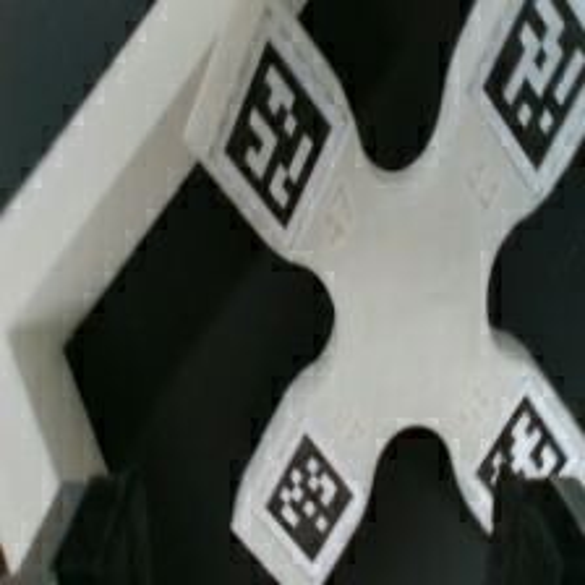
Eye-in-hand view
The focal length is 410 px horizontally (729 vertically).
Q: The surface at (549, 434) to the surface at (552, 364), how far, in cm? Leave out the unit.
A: 2.9
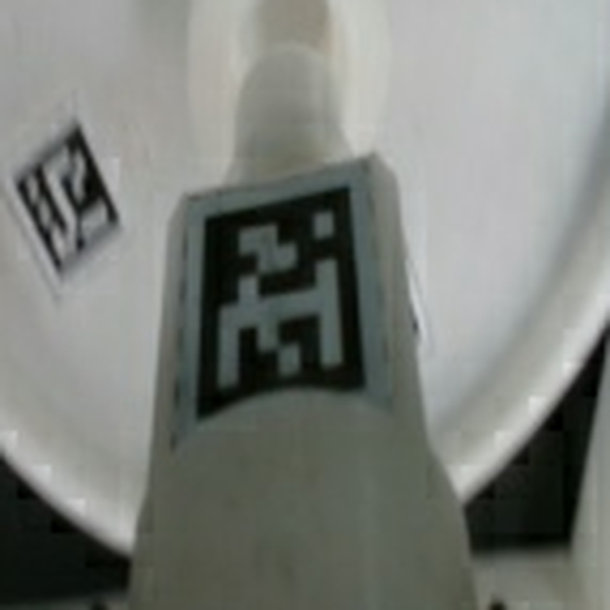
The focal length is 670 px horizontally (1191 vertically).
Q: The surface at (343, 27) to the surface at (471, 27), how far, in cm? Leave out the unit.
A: 3.4
